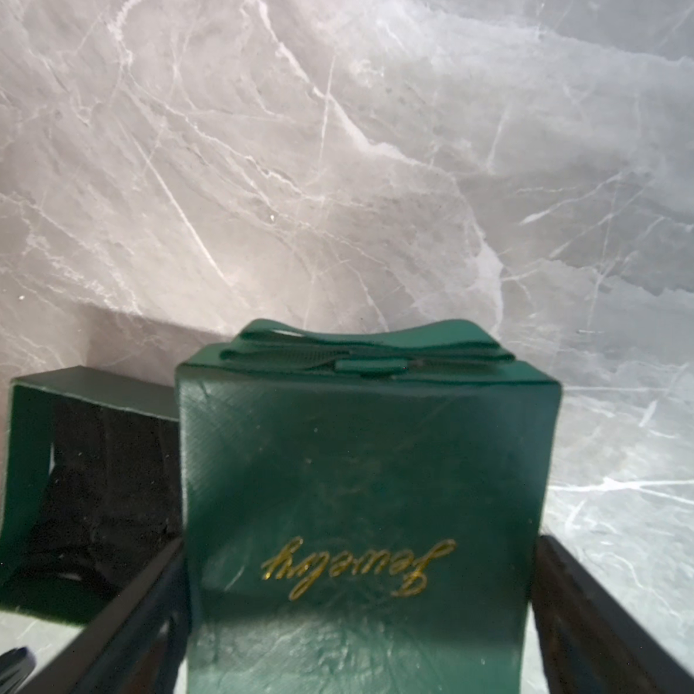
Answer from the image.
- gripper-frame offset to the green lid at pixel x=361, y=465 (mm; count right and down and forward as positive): (-1, -24, +4)
